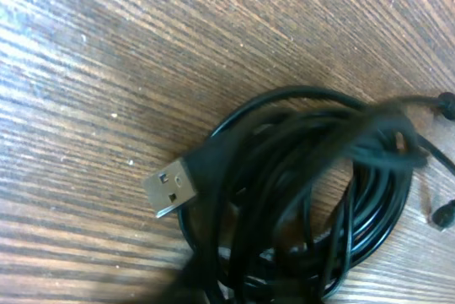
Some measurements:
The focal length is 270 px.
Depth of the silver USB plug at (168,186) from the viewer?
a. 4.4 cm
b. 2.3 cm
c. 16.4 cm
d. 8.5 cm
d
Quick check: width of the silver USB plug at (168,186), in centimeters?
1.5 cm.
